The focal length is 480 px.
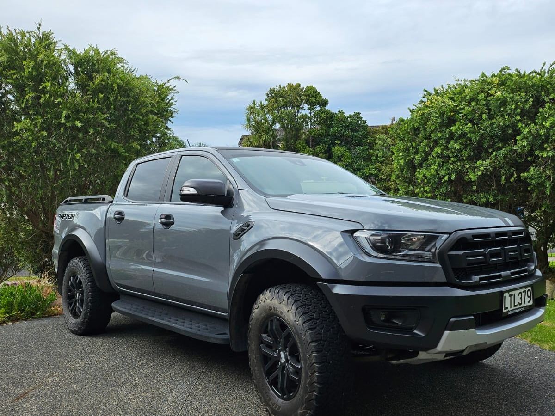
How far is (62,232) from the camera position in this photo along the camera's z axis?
18.7 ft

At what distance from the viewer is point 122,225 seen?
4684mm

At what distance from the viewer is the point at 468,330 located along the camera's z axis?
99.4 inches

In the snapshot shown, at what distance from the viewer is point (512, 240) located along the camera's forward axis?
9.81ft

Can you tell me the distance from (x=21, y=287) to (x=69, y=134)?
3.36 metres

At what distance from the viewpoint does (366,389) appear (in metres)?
3.53

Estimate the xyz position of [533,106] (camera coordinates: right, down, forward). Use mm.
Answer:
(4043, -1600, 7629)

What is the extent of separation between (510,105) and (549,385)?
203 inches

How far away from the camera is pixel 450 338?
98.0 inches

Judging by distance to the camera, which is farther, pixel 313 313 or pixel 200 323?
pixel 200 323

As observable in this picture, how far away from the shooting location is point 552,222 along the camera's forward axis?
8422 mm

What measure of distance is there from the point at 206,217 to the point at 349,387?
1640 millimetres

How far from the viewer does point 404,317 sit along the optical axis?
8.39 feet

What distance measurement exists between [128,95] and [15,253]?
4.26 metres

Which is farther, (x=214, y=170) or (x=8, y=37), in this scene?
(x=8, y=37)

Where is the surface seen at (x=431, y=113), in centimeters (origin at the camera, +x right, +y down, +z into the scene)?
(269, -165, 845)

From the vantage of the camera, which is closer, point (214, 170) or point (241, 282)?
point (241, 282)

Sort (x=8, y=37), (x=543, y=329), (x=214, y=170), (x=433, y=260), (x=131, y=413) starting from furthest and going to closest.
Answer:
(x=8, y=37) > (x=543, y=329) > (x=214, y=170) > (x=131, y=413) > (x=433, y=260)

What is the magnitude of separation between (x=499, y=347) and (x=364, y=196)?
147 centimetres

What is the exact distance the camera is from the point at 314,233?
2.86m

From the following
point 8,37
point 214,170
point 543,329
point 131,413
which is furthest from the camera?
point 8,37

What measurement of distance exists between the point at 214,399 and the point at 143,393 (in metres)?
0.54

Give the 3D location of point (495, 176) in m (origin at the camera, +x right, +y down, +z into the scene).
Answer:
(3.60, -0.52, 7.98)
